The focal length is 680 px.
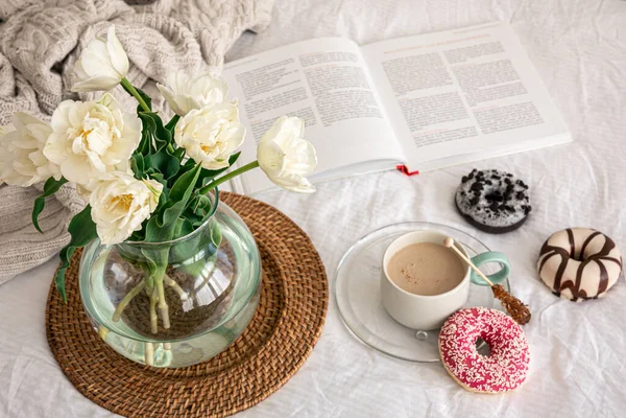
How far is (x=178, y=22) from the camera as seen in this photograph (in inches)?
41.7

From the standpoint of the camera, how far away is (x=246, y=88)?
42.4 inches

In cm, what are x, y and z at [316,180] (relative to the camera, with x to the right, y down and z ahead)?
(1, -4, 96)

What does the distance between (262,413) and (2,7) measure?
0.73 m

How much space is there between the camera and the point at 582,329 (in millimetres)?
783

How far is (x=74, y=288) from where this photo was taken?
827 mm

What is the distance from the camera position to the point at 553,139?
993 mm

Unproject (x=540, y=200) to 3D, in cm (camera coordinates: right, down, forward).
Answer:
(31, -1, 92)

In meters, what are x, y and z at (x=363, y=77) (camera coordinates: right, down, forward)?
(0.08, -0.21, 1.07)

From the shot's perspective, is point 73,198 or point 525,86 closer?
point 73,198

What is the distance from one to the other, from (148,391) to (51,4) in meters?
0.64

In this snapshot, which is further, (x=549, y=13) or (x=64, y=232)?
(x=549, y=13)

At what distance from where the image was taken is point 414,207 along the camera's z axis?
93 centimetres

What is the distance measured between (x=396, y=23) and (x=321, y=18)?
0.44 feet

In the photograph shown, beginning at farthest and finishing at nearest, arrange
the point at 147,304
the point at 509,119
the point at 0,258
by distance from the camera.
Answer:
the point at 509,119 > the point at 0,258 > the point at 147,304

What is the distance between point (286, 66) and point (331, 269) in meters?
0.39

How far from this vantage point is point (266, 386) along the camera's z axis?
2.43 ft

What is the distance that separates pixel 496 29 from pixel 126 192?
878 mm

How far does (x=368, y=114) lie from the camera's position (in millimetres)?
1011

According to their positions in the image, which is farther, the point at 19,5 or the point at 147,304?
the point at 19,5

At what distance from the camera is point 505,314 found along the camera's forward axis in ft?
2.54

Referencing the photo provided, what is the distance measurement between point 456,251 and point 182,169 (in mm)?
331

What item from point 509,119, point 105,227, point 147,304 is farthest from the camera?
point 509,119
